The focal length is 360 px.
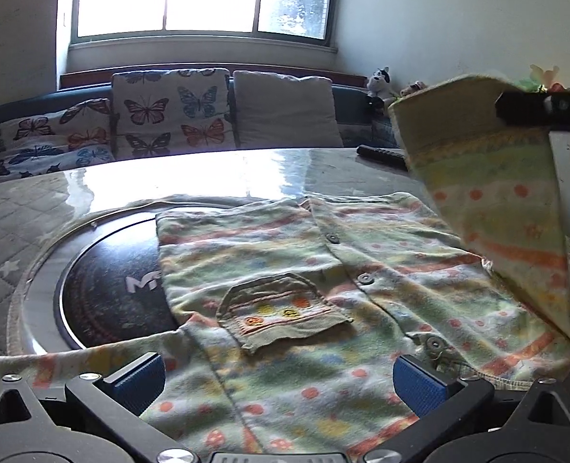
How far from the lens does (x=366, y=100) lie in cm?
217.2

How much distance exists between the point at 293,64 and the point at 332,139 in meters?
1.068

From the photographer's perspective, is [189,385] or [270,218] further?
[270,218]

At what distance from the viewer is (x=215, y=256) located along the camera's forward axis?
31.5 centimetres

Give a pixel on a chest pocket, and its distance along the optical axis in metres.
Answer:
(277,313), 0.251 metres

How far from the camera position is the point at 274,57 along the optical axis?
2.568 m

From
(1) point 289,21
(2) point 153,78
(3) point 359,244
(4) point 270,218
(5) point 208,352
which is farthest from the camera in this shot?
(1) point 289,21

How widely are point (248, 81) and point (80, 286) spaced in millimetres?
1748

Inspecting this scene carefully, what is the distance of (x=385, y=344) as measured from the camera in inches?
8.83

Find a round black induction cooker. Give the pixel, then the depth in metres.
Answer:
(110, 298), 0.252 metres

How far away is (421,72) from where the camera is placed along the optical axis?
6.524ft

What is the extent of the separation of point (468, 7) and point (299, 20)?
4.860 ft

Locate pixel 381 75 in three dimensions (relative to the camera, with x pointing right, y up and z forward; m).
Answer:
(0.643, 1.061, 2.176)

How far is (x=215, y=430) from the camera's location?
0.506 ft

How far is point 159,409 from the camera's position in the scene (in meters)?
0.161

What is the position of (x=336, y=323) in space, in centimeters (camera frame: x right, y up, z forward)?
(3.6, -6.4, 24.2)

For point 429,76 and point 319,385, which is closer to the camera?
point 319,385

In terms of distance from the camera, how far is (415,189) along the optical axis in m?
0.547

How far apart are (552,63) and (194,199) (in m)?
1.771
